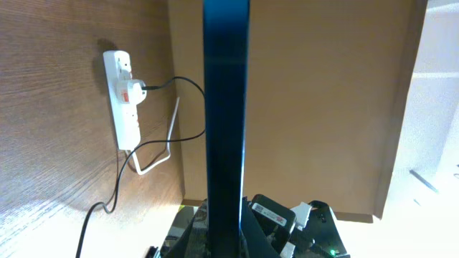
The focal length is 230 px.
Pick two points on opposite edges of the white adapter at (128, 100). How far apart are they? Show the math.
Real size ≈ 20.6 cm
Edges: (120, 51), (136, 145)
Apparent size = sqrt((136 - 120)^2 + (145 - 51)^2) = 95 px
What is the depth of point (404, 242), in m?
2.691
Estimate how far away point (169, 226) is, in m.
0.840
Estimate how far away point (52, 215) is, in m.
0.337
